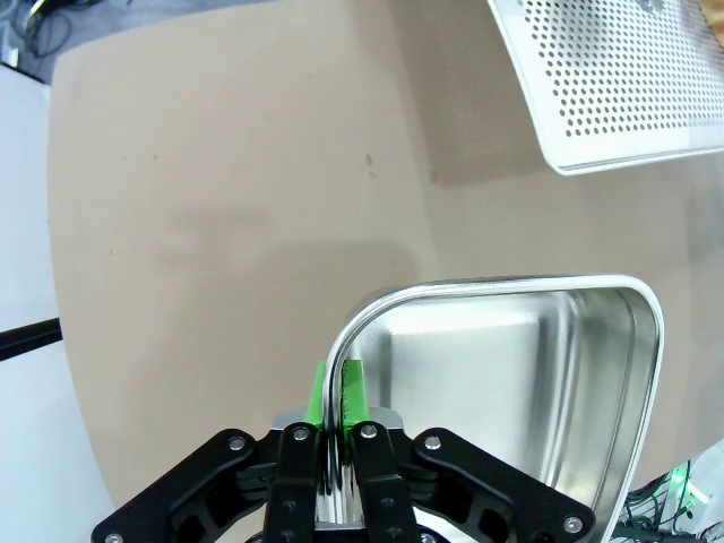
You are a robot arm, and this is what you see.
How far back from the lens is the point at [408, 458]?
10.6 centimeters
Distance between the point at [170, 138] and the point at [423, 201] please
23.2 centimeters
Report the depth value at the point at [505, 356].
21.4 centimeters
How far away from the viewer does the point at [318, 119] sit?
33.5 centimeters
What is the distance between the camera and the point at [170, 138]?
32.7 centimeters
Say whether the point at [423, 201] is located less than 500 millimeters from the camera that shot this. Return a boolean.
true
